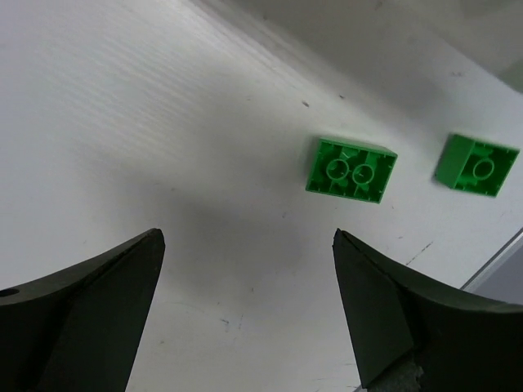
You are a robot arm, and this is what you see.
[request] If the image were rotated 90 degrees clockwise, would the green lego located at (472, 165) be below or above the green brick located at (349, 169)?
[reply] Below
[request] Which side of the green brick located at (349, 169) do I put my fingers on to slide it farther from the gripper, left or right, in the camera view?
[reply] Left
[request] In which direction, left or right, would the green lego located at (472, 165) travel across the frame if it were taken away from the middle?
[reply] Right
